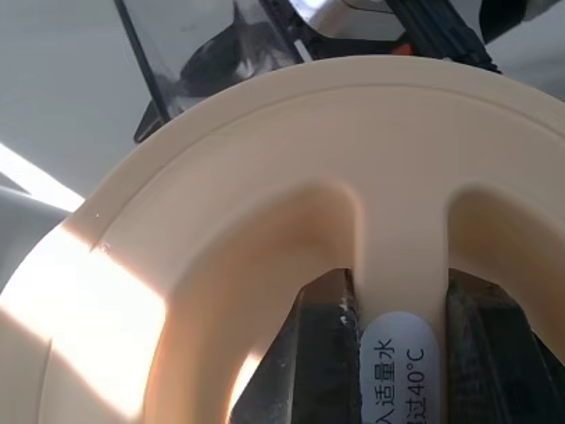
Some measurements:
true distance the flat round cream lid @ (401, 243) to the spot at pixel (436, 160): 0.7 inches
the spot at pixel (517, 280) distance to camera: 4.0 inches
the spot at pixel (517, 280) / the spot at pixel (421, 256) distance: 1.0 inches
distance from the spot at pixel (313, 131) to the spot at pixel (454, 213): 1.2 inches
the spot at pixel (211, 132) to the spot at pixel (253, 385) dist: 2.0 inches
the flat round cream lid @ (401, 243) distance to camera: 3.6 inches
